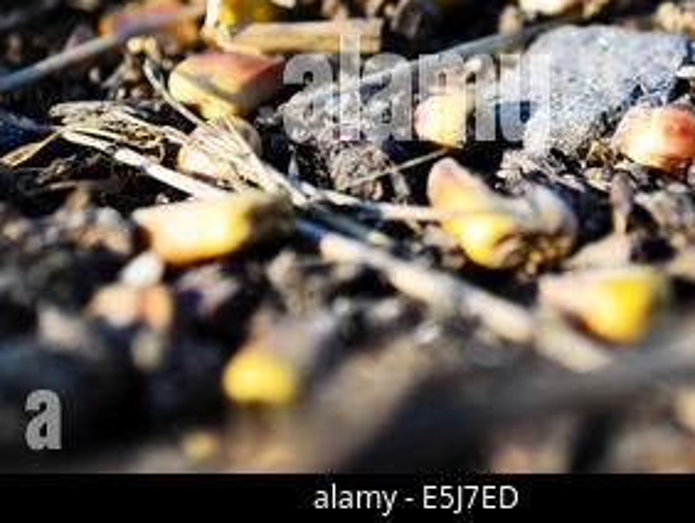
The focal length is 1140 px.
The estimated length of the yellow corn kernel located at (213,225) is 1.1 centimeters.
